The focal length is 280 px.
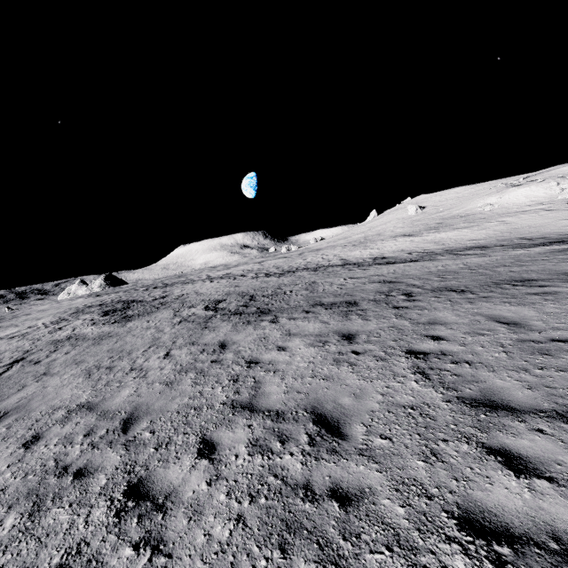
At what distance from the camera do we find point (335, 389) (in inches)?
220

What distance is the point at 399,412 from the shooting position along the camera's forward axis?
4.53 metres

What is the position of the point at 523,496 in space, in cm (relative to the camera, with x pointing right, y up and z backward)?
(242, -215, -287)

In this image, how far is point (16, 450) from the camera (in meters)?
5.52

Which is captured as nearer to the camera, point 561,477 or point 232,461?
point 561,477

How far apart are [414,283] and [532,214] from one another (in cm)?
3009

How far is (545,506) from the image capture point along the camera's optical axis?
8.98ft

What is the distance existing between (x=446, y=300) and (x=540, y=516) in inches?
332

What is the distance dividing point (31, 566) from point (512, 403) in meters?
6.43

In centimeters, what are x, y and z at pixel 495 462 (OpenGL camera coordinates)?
(247, -208, -331)

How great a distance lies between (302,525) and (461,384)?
11.9 ft

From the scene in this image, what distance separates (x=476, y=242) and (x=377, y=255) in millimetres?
9229

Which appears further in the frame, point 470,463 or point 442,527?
point 470,463

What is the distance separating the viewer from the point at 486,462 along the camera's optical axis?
3.33 metres

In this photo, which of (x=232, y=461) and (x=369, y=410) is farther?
(x=369, y=410)

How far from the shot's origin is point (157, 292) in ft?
127

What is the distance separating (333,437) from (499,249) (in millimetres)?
21772

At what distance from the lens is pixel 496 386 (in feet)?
15.5

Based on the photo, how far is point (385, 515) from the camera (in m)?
2.94

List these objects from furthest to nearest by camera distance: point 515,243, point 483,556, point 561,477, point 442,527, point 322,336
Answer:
1. point 515,243
2. point 322,336
3. point 561,477
4. point 442,527
5. point 483,556

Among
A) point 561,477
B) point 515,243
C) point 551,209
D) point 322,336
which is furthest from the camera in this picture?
point 551,209

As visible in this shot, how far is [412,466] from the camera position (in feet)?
11.4

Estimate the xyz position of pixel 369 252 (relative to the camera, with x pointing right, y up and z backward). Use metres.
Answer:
(10.77, 3.96, -35.72)
